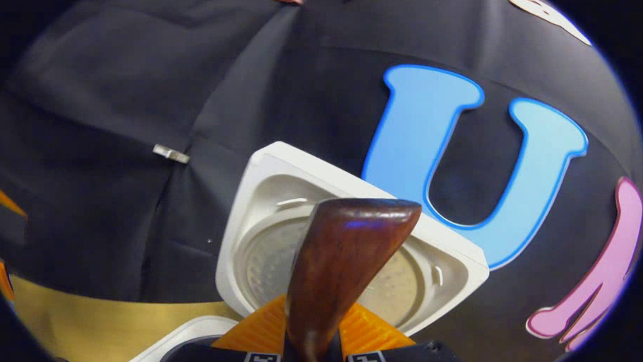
> Depth estimate for the spoon handle at (338, 257), please.
A) 10.0 cm B) 6.6 cm C) 15.0 cm
B
> Could you tell me how far apart the lid at (275, 209) and the point at (371, 353) really are?
A) 32.2 cm B) 22.4 cm C) 15.5 cm D) 10.8 cm
C
> Estimate the distance from the camera to the lid at (275, 209).
A) 19.6 cm B) 62.9 cm C) 35.1 cm
A
> I'm trying to figure out if the point at (371, 353) or the point at (250, 330) is closer to the camera. Which?
A) the point at (250, 330) B) the point at (371, 353)
B
